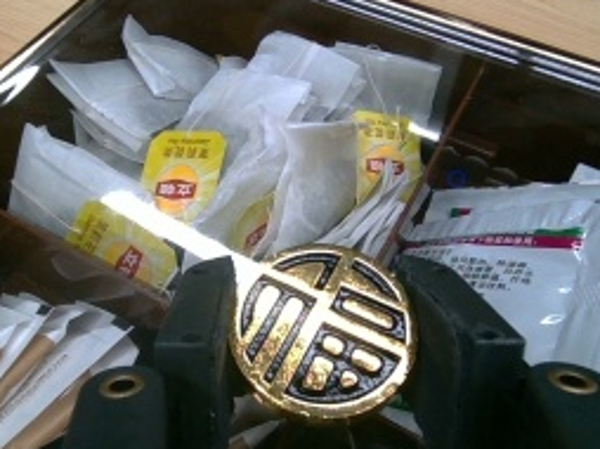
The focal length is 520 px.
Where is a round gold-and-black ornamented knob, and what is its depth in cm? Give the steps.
Position in the image: (322, 336)
Opposite edges: (323, 246), (323, 421)
Size in the image = 421 − 246 = 175 px
Real size ≈ 3.1 cm
Depth = focal length × real size / size in the image = 520 × 3.1 / 175 = 9.2 cm
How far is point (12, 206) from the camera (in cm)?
16.2
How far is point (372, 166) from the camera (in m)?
0.155
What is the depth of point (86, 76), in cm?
17.2
